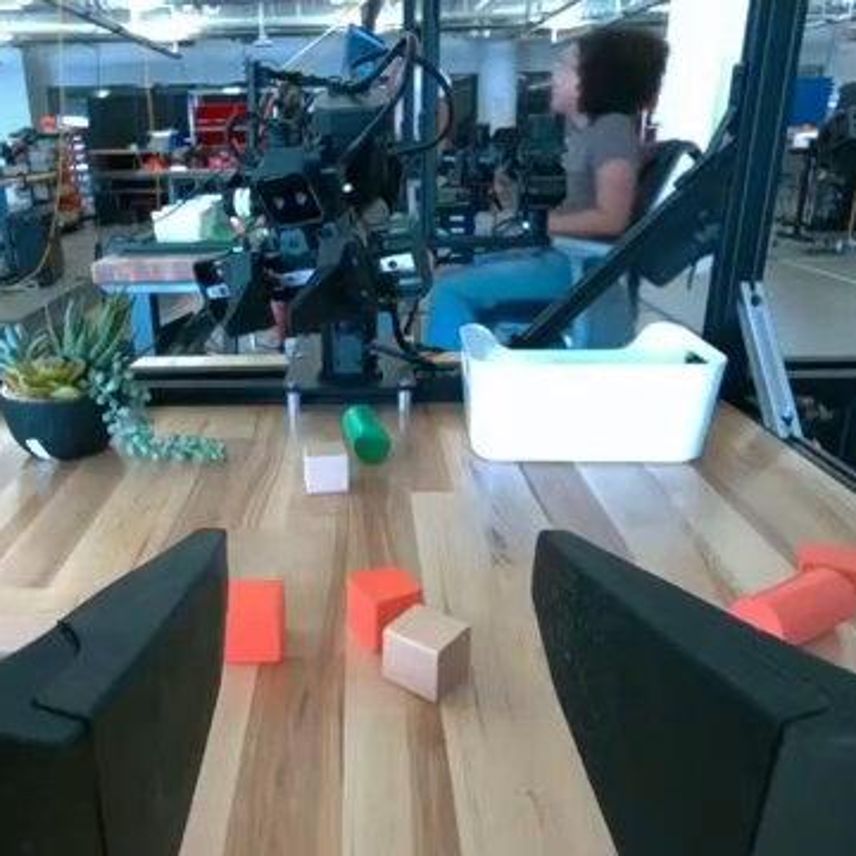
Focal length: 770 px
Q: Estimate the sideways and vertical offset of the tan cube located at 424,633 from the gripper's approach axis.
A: right 35 millimeters and down 157 millimeters
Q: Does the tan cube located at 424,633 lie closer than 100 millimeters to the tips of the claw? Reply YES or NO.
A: NO
